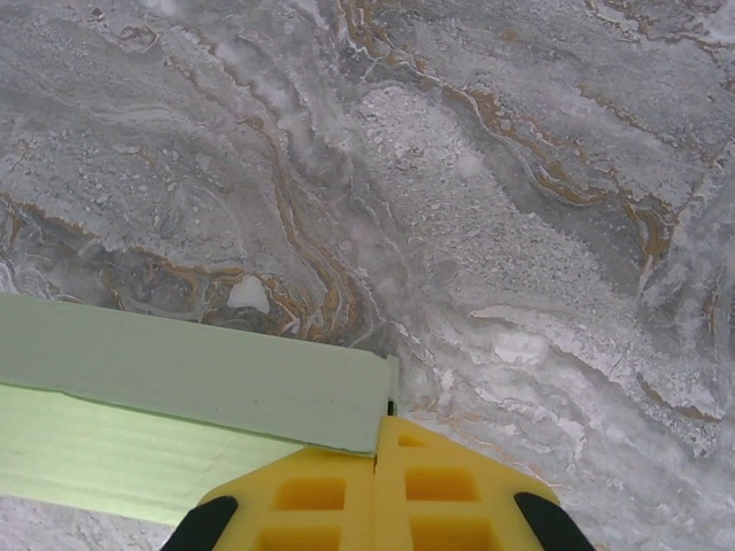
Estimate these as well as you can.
> Along the viewing direction, how far away is point 411,481? No need to be exact.
7 cm.
> What is the distance between the paper box located at 196,372 and point 190,281, measured point to point? No need to be exact.
15 cm.
> Estimate the camera's range to point 482,412. No need to be exact.
21 cm.
> Tell me if the paper box located at 196,372 is nearer to the camera than 5 cm. Return a boolean.
False
> What's the depth to point 713,192? No need to be exact.
22 cm.
> What depth does the camera see point 36,164 at? No need to be exact.
24 cm.
> What is the direct line distance between point 713,192 and point 221,75? No need to be exact.
26 cm.
